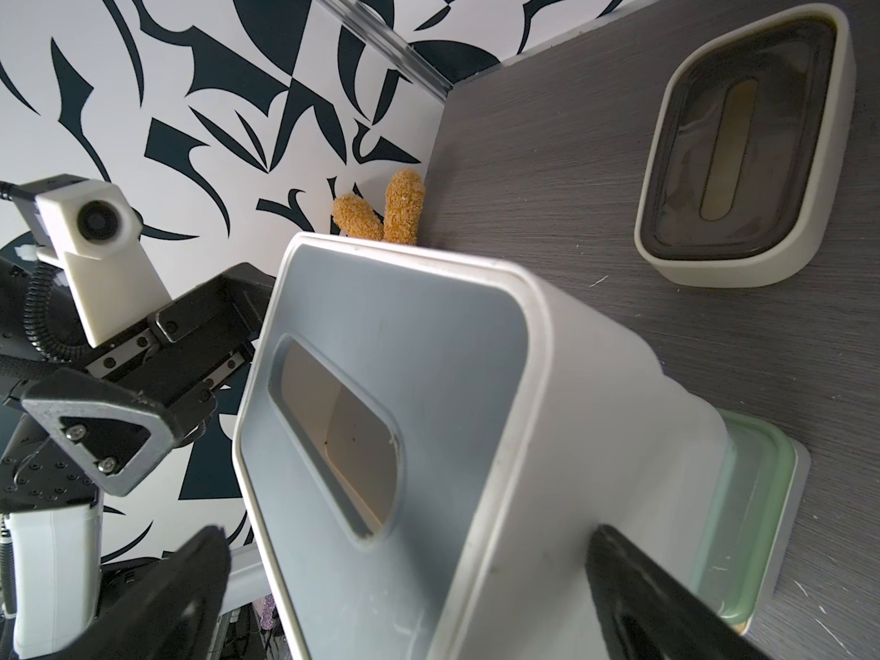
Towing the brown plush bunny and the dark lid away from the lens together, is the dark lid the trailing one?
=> yes
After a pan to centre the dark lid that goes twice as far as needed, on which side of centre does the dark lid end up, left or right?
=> left
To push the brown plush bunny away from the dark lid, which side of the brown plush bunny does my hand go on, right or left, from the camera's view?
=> right
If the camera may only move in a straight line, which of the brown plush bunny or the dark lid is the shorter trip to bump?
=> the dark lid
